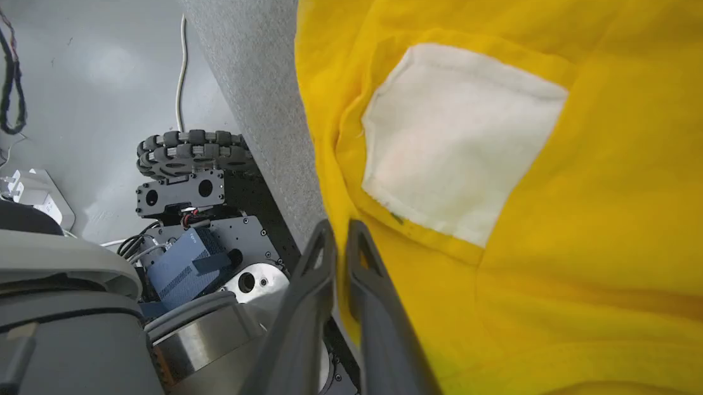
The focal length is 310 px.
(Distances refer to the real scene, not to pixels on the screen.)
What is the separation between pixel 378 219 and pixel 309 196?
0.07 meters

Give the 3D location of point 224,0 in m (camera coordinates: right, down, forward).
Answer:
(-0.088, -0.136, 0.208)

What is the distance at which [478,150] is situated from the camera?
0.366 feet

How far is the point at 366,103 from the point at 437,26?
38 millimetres

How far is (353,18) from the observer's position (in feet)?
0.44

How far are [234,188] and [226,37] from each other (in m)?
0.31

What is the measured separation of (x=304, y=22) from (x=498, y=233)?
4.67 inches

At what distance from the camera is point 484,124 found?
0.363 feet

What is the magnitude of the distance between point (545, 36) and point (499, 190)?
0.05 meters

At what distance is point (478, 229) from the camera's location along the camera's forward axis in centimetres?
11.6

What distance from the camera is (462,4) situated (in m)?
0.11

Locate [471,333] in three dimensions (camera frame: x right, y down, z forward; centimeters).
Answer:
(4.5, 5.1, 12.0)

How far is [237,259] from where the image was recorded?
50.3 centimetres

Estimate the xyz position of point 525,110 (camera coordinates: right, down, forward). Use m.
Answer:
(0.058, -0.030, 0.107)

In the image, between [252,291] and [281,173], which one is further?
[252,291]

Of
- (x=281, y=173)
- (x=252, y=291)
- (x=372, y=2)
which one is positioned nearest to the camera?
(x=372, y=2)

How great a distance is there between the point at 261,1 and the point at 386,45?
0.12 m

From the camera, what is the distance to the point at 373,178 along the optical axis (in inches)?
5.06

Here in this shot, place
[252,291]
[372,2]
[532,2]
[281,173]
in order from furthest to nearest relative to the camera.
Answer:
1. [252,291]
2. [281,173]
3. [372,2]
4. [532,2]

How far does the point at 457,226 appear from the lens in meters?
0.12

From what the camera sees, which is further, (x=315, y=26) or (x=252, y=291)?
(x=252, y=291)

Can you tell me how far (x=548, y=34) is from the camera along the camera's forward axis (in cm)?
10.1

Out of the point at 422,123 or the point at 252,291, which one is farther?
the point at 252,291
